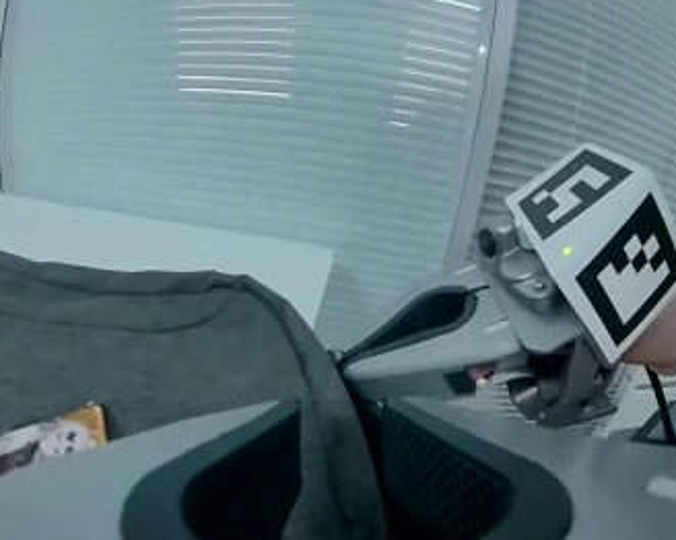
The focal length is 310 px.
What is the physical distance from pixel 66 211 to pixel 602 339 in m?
0.802

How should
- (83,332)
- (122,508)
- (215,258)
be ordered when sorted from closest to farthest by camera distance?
(122,508) → (83,332) → (215,258)

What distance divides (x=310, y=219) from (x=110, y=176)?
43.3 cm

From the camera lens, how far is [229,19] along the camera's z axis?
417 mm

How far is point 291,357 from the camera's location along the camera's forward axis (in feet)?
0.564

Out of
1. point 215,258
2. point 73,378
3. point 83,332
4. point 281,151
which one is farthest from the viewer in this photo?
point 281,151

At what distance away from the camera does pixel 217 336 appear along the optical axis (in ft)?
0.664

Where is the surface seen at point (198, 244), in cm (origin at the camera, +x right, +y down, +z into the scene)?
(-22.1, -3.9, 46.7)

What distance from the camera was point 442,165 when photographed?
485mm

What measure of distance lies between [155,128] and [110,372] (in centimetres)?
50.9

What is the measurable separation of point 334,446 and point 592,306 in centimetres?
12.0

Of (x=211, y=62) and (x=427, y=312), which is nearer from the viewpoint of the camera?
(x=427, y=312)

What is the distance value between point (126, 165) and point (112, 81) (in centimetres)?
17.4

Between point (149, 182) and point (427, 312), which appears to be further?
point (149, 182)

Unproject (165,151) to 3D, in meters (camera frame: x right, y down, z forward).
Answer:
(-0.324, -0.219, 0.515)

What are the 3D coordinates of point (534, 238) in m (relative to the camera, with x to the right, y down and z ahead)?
(0.089, -0.014, 0.126)

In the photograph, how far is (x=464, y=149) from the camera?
1.529 ft

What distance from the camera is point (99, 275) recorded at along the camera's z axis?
229 millimetres

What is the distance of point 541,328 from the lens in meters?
0.124

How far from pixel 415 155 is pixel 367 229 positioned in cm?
15.1

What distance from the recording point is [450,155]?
0.477 meters

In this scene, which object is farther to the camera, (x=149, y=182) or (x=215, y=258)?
(x=149, y=182)

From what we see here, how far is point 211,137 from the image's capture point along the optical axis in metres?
0.499
